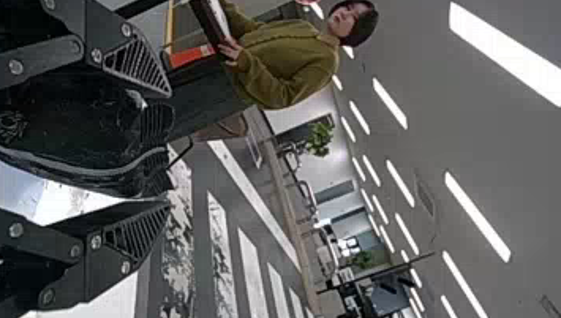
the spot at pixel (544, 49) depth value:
236 cm
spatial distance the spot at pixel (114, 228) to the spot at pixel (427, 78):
478 cm
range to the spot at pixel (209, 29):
138 cm
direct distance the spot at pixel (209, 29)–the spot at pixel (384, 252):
847 cm
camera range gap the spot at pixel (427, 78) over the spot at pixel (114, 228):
421 cm
